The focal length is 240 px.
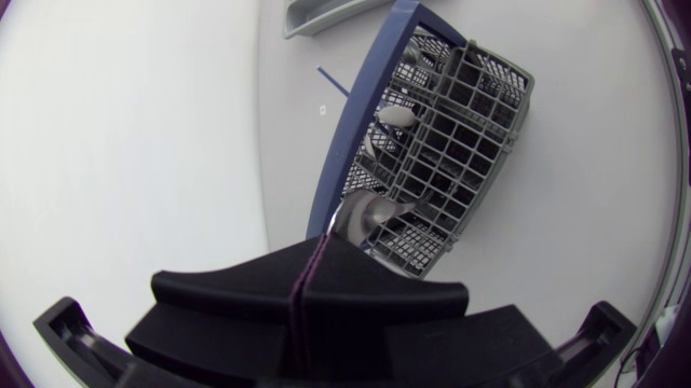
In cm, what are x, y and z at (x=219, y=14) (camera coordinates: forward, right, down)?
(55.2, -34.4, -48.1)

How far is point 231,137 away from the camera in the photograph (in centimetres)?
61.3

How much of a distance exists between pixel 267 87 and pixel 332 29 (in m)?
0.259

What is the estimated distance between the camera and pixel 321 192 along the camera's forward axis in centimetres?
16.1

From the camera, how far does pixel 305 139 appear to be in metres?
0.513

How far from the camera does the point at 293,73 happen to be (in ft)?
1.721

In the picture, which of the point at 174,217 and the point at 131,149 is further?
the point at 174,217

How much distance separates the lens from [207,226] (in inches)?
22.13

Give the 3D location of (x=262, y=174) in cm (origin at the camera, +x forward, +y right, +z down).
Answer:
(65.6, -20.0, -0.5)

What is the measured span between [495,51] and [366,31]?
22.3cm

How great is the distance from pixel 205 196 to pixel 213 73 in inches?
13.00

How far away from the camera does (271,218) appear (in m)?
0.648

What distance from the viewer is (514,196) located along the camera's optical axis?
0.798 ft

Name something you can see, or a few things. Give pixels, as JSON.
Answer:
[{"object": "metal spoon", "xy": [363, 216]}, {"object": "basket", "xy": [455, 140]}]

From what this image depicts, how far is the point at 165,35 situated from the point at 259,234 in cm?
62.9

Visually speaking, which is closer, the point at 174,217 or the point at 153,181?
the point at 153,181

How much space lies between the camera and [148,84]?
0.439 m

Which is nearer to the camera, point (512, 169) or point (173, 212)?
point (512, 169)
